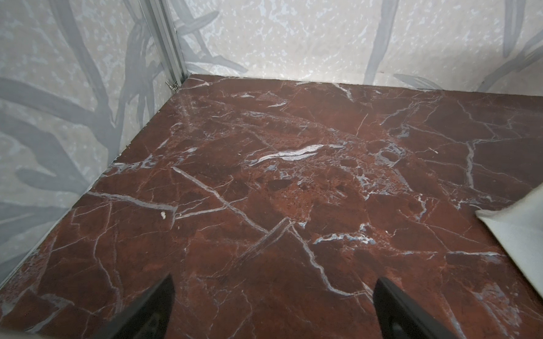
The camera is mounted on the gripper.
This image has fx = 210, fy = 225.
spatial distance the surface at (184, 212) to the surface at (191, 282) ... 6.5 centimeters
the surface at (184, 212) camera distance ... 20.7 centimeters
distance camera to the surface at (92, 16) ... 27.5 centimeters
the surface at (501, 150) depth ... 25.8 centimeters
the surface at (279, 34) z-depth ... 37.3 centimeters
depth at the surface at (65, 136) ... 25.8 centimeters
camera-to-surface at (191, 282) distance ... 16.5 centimeters
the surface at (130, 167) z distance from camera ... 24.8 centimeters
